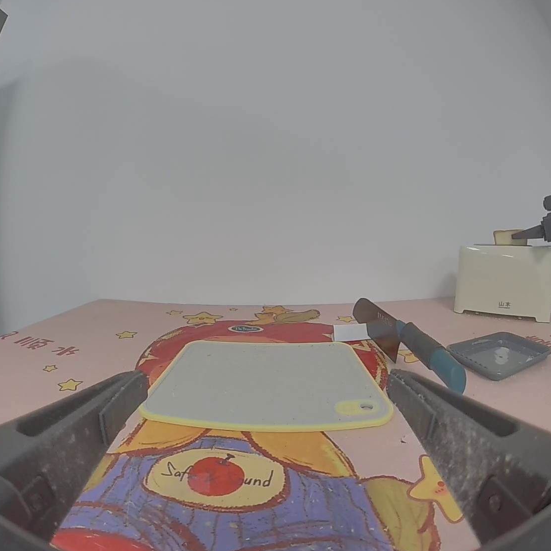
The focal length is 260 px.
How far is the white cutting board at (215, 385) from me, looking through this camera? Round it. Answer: roughly 11 inches
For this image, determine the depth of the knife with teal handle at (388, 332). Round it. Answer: roughly 13 inches
